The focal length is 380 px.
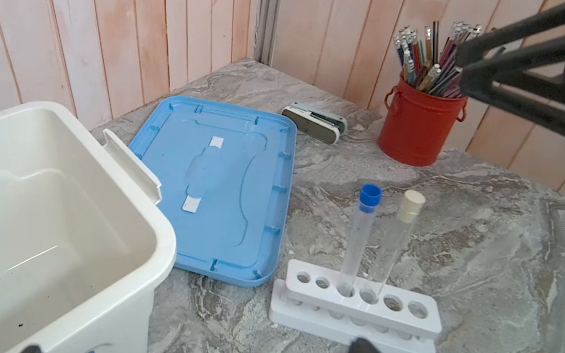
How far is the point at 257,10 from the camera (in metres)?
0.840

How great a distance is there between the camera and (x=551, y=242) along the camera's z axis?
588 mm

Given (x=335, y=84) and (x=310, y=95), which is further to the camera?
(x=335, y=84)

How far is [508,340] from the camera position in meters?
0.465

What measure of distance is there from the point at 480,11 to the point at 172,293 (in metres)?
0.627

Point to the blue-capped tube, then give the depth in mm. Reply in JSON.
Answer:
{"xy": [370, 195], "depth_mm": 329}

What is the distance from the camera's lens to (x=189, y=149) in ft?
1.908

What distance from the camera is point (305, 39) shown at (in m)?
0.854

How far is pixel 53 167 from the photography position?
35.6cm

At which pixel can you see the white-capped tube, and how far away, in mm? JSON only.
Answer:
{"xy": [412, 205], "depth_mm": 336}

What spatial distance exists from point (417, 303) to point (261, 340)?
15.4 centimetres

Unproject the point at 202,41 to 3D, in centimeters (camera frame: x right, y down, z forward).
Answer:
(-16.4, -25.4, 73.4)

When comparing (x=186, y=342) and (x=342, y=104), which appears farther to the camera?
(x=342, y=104)

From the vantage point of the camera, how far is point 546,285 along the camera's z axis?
532mm

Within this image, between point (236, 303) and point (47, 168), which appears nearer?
point (47, 168)

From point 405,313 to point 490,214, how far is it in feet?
0.910

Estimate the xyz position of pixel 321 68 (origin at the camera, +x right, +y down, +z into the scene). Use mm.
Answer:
(77, -226, 867)

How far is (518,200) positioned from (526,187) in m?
0.038

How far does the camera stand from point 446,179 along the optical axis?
65.0cm
